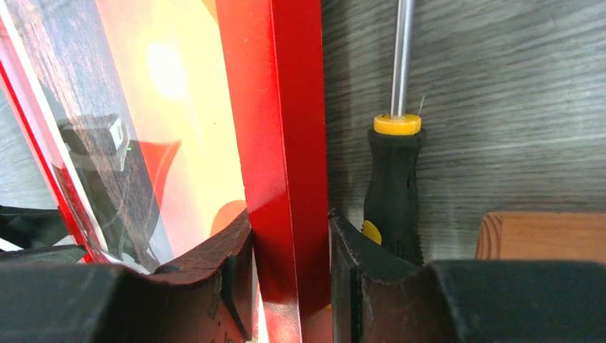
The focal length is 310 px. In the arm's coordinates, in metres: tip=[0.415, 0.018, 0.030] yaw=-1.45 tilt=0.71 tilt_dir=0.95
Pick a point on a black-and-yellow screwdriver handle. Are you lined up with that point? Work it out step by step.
Black-and-yellow screwdriver handle: pixel (390, 228)
Spot straight below the gripper: (309, 199)
Offset right in the picture ≈ 0.048 m
Offset up in the picture ≈ 0.010 m, after correcting for the viewing angle (in raw pixels, the point is below the landing spot)
Picture right, in the arm's axes = (cos(yaw), sin(yaw)) = (cos(-1.45), sin(-1.45)) = (0.121, -0.993)
Picture up, in the arm's axes = (-sin(yaw), cos(yaw)) = (0.993, 0.121)
Move = offset right × picture right + offset up × picture up = 0.048 × (0.121, -0.993) + 0.010 × (0.993, 0.121) = (0.016, -0.046) m
Goal = tip + move = (0.415, 0.018) + (0.016, -0.046) = (0.431, -0.028) m
Distance to move = √(0.016² + (-0.046)²) = 0.049 m
Lined up (within 0.02 m)? 0.049 ≥ 0.02, so no
